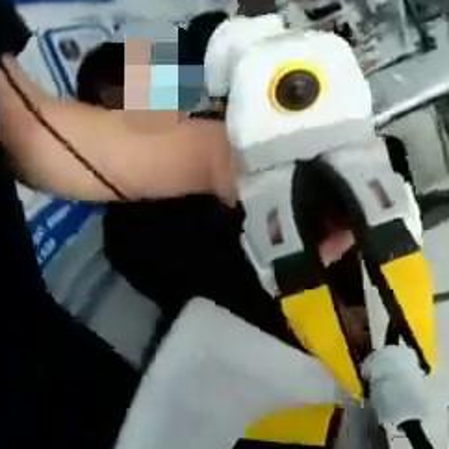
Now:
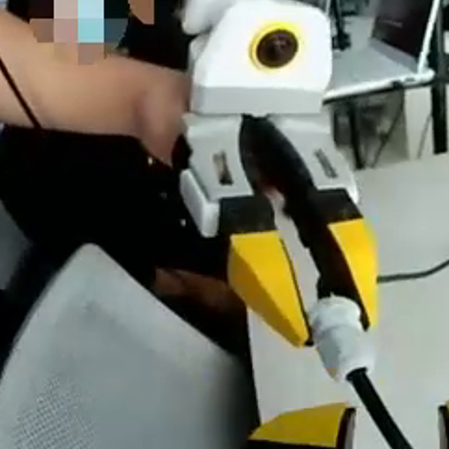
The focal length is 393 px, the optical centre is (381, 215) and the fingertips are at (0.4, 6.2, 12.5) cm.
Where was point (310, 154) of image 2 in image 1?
[364, 188]
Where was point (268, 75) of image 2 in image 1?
[297, 118]
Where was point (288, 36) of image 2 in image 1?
[306, 75]
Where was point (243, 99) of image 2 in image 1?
[283, 148]
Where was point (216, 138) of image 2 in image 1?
[269, 193]
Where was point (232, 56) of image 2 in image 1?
[257, 109]
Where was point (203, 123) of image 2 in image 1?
[255, 180]
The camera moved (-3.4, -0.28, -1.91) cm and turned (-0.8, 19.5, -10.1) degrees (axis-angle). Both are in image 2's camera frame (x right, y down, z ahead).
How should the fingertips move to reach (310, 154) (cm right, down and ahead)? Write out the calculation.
In image 1: (364, 188)
Lens distortion: small
Corrected for the turn = (364, 188) rotated by (0.8, -19.5, 10.1) degrees = (229, 165)
Disparity in x = 229 - 310 = -81 px
Pixels from centre = 229 - 381 = -152 px
Depth = (focal length * move right - pixels from centre * move ahead) / disparity = (393 * (-3.4) - (-152) * (-1.91)) / (-81) = (-1336.2 - 290.32) / (-81) = -1626.52 / (-81) = 20.1 cm
Right of the camera = (x - centre x) * depth / focal length = (310 - 381) * 20.1 / 393 = -3.6 cm
Down from the camera = (y - centre y) * depth / focal length = (154 - 215) * 20.1 / 393 = -3.1 cm
Offset = (right, down, depth) - fingertips = (-3.6, -3.1, 20.1) - (0.4, 6.2, 12.5) = (-4.0, -9.3, 7.6) cm
If I closed now, would that point be between the fingertips? no
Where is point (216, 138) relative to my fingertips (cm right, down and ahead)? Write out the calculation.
In image 1: (269, 193)
Lens distortion: significant, but it mostly cancels in the depth
Corrected for the turn = (269, 193) rotated by (0.8, -19.5, 10.1) degrees = (110, 147)
Disparity in x = 110 - 216 = -106 px
Pixels from centre = 110 - 381 = -271 px
Depth = (focal length * move right - pixels from centre * move ahead) / disparity = (393 * (-3.4) - (-271) * (-1.91)) / (-106) = (-1336.2 - 517.61) / (-106) = -1853.81 / (-106) = 17.5 cm
Right of the camera ~ -7.9 cm
Down from the camera ~ -3.7 cm
Offset = (right, down, depth) - fingertips = (-7.9, -3.7, 17.5) - (0.4, 6.2, 12.5) = (-8.3, -9.9, 5.0) cm
If I closed now, would that point be between the fingertips? no
